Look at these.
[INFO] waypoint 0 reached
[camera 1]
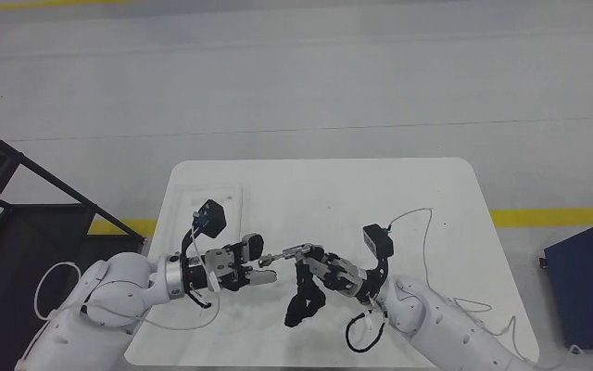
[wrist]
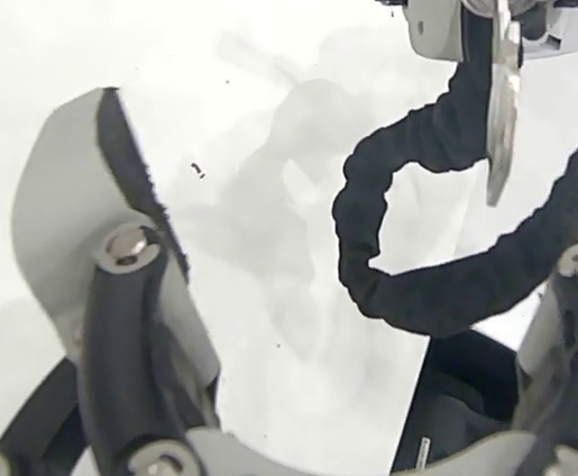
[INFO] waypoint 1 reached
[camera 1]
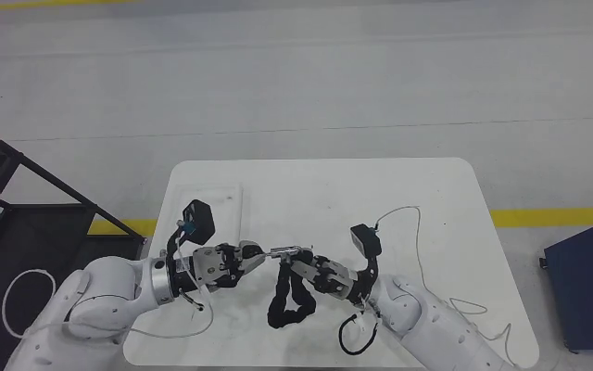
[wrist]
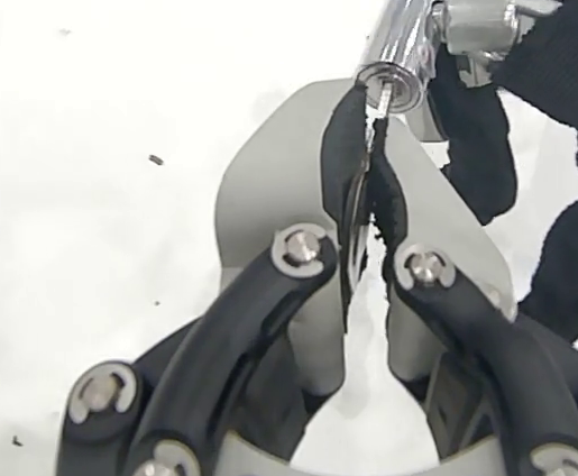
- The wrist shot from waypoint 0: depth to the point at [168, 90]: 38.1 cm
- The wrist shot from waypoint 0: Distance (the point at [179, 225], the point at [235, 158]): 6.3 cm
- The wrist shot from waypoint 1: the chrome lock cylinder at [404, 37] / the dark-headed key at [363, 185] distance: 4.2 cm
